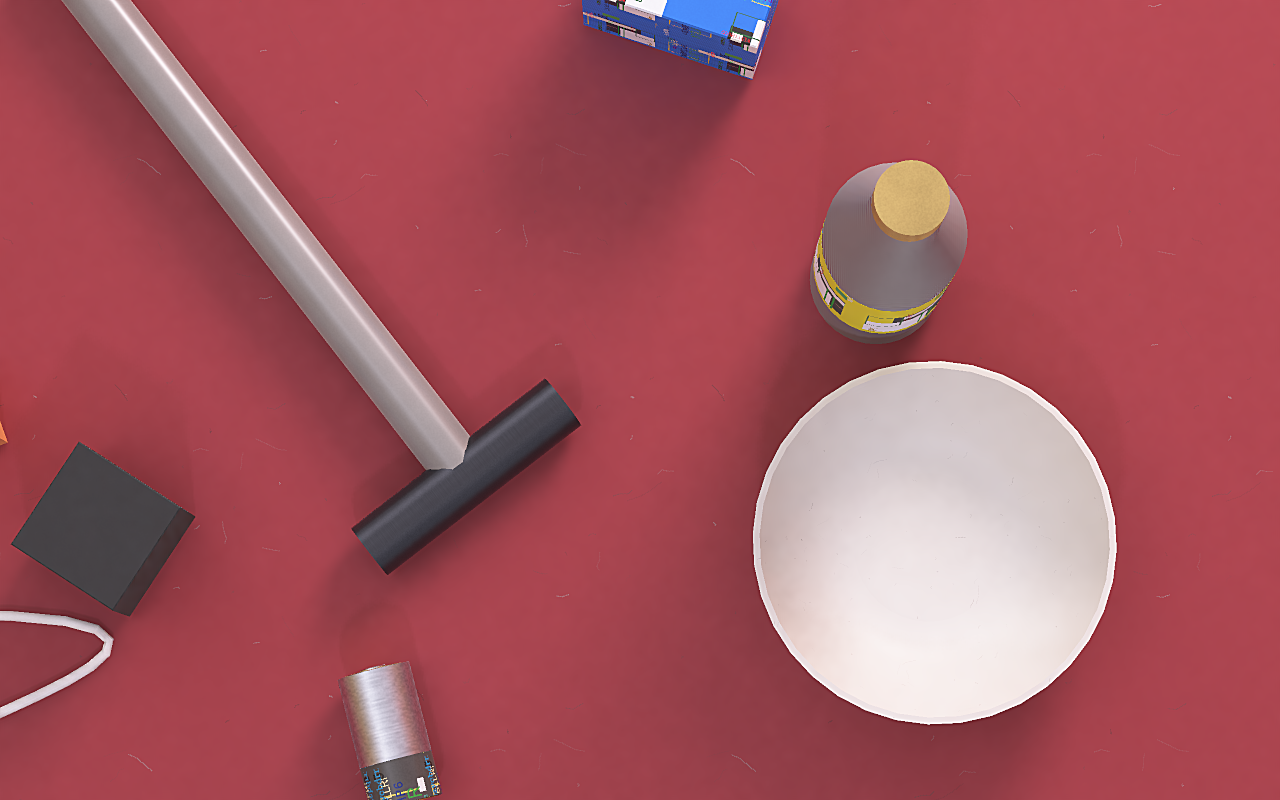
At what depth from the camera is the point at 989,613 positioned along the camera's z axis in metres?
1.662

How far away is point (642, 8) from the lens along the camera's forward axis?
5.317 ft

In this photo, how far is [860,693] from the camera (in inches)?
64.08

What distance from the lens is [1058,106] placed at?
1691 mm

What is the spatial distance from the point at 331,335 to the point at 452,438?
0.072 m

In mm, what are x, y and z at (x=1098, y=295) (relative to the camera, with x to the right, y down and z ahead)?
(209, -48, 1681)

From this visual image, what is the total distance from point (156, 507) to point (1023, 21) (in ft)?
1.486

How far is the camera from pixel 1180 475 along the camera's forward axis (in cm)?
167.3

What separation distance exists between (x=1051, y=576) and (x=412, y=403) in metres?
0.297

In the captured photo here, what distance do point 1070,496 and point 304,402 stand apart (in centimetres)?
34.8

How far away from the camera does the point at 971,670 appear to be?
1.648 meters

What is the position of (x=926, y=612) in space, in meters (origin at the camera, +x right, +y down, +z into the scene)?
(0.129, 0.096, 1.662)

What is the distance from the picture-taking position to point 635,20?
1.646m

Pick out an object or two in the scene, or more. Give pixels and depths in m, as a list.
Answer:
- cube [103, 530]: 1.617 m
- bowl [934, 542]: 1.666 m

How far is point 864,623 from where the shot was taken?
1660 mm
